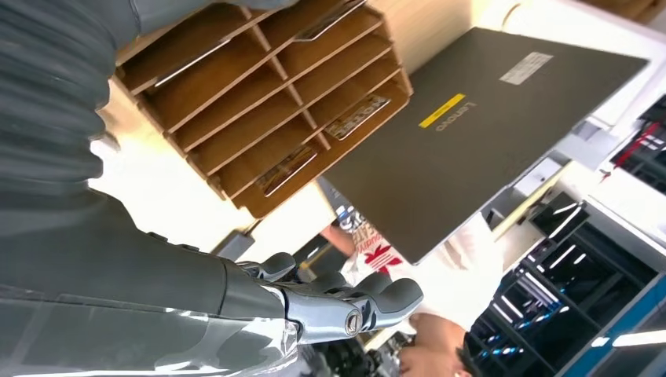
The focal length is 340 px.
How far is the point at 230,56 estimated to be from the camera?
258 mm

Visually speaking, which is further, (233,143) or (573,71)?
(573,71)

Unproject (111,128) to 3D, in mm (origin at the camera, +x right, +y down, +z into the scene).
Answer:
(-204, -59, 310)

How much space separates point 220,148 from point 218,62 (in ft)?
0.216

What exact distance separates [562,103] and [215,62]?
0.360m

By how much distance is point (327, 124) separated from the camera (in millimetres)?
298

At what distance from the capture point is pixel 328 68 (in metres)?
0.291

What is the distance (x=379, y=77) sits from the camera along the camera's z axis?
305 millimetres

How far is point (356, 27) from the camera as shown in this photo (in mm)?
278

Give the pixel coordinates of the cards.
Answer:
[357,118]

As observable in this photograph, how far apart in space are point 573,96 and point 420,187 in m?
0.195

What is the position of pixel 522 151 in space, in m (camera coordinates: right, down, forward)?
(0.199, -0.043, 0.350)

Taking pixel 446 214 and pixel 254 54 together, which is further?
pixel 446 214

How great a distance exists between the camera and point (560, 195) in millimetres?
2604

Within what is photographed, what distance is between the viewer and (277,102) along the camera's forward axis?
11.18 inches

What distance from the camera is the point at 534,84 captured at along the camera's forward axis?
400mm

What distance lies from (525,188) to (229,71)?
2.653 metres
